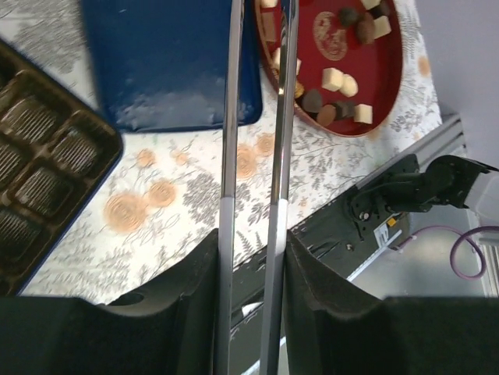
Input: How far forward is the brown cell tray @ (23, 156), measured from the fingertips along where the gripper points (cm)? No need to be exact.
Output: About 11 cm along the axis.
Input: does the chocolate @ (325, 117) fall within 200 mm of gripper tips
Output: Nope.
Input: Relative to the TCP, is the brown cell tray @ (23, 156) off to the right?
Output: Nope.
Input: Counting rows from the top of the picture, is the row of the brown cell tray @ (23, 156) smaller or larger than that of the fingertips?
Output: The row number is smaller for the brown cell tray @ (23, 156).
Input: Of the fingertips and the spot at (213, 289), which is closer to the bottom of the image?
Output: The spot at (213, 289) is closer to the bottom edge than the fingertips.
